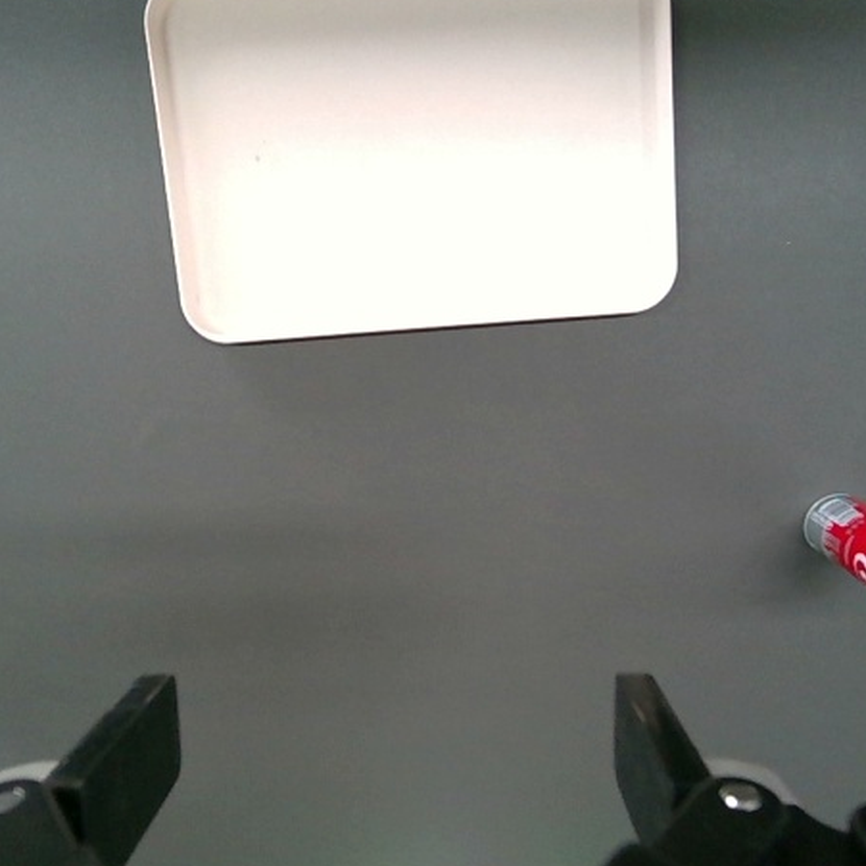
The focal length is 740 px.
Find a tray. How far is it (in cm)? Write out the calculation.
Pixel: (402, 148)
Edges: (163, 158), (672, 145)
Size in the image = sqrt((672 - 163)**2 + (158 - 145)**2) = 509 px
Actual size ~ 37.5 cm
Depth = focal length * actual size / size in the image = 740 * 37.5 / 509 = 54.5 cm
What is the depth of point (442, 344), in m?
0.570
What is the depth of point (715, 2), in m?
0.521
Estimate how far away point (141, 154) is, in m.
0.546
